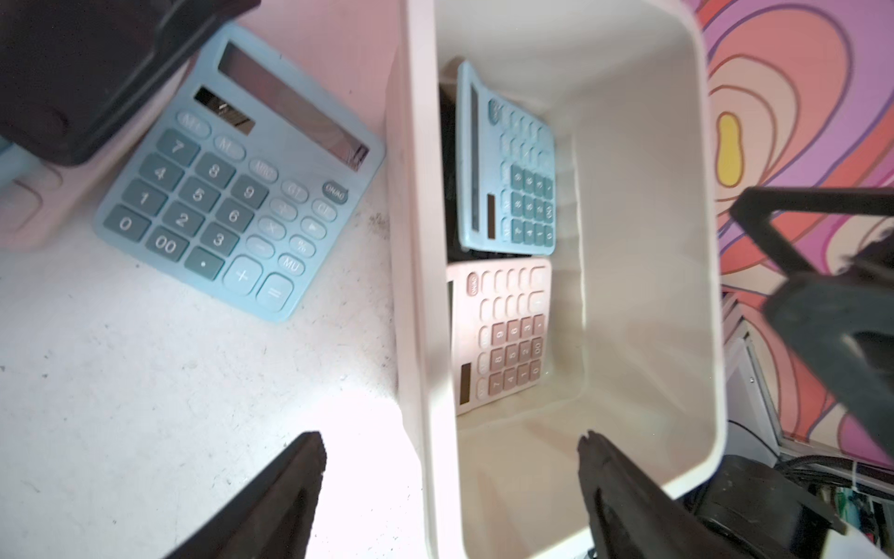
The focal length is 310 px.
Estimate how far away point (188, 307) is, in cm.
20.5
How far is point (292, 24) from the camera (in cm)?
23.5
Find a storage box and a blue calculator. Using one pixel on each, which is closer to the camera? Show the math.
Storage box: at (600, 64), depth ≈ 25.1 cm
Blue calculator: at (240, 185), depth ≈ 19.9 cm
Compare the depths: 19.9 < 25.1
Closer: blue calculator
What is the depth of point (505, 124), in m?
0.27
